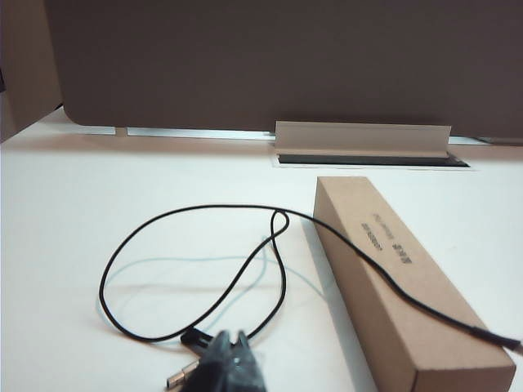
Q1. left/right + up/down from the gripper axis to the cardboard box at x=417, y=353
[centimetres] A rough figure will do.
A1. 10cm to the right / 12cm down

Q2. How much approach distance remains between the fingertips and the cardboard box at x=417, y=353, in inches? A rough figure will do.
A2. 4in

